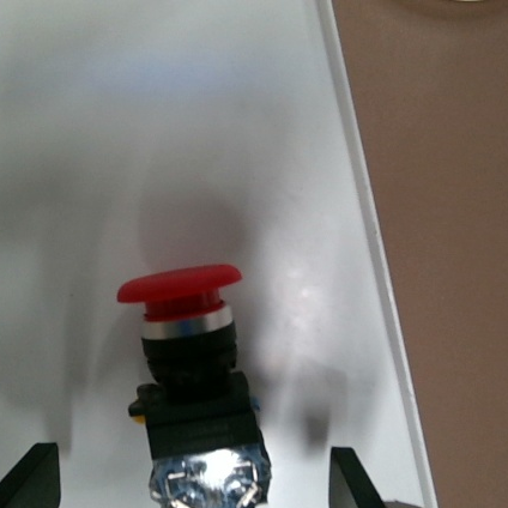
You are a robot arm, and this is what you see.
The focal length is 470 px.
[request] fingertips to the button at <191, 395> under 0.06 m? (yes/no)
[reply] yes
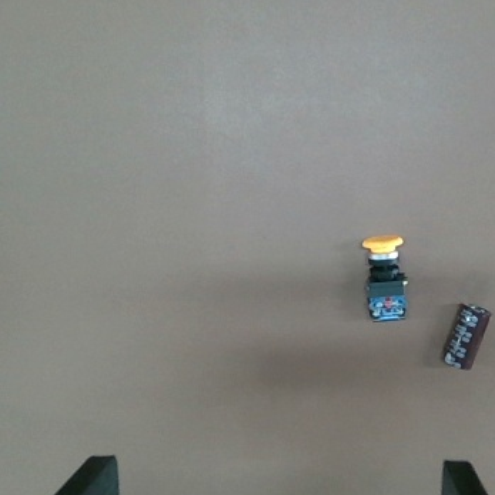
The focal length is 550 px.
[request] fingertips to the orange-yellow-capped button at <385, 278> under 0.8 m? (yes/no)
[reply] yes
